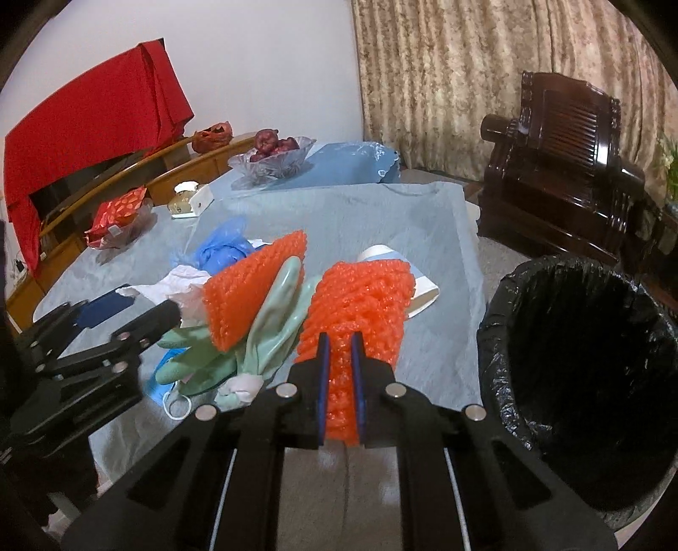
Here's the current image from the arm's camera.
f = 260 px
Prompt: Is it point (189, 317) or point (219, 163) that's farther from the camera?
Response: Point (219, 163)

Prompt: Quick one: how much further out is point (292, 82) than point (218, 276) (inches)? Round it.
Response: 56 in

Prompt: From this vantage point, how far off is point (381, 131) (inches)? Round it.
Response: 85 in

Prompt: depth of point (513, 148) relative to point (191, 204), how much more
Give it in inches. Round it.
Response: 14 in

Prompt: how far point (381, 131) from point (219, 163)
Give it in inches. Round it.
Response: 63 in

